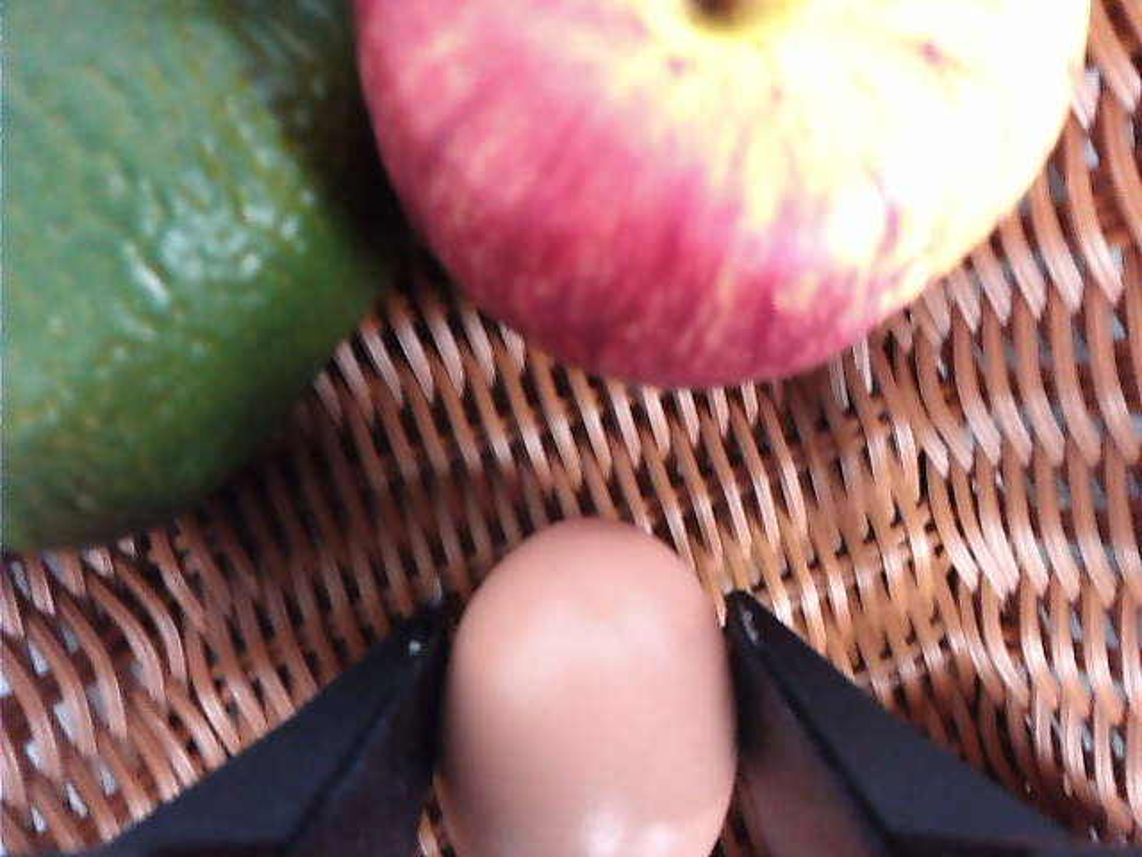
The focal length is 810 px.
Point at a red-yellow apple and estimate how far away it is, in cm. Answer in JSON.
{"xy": [691, 191], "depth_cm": 6.0}
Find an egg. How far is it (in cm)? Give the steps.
Position in the image: (589, 718)
Edges: (445, 688), (730, 688)
Apparent size = 730 − 445 = 285 px
Actual size ≈ 3.6 cm
Distance from the camera = focal length × actual size ÷ apparent size = 810 × 3.6 ÷ 285 = 10.2 cm
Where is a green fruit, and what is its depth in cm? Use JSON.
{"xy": [200, 222], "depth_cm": 8.3}
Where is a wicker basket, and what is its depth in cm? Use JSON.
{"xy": [925, 499], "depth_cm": 13.8}
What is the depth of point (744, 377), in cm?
7.6
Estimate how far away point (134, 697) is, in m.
0.129
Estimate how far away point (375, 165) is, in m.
0.097
